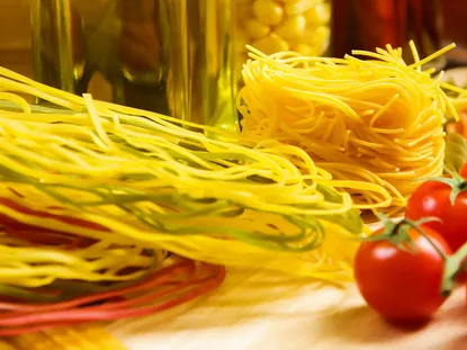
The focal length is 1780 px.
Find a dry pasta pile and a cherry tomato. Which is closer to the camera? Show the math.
Dry pasta pile: at (352, 116), depth: about 59.3 cm
Cherry tomato: at (402, 276), depth: about 52.1 cm
Depths: 52.1 < 59.3
Closer: cherry tomato
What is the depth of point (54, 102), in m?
0.580
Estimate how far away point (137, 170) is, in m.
0.538
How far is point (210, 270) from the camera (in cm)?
56.2
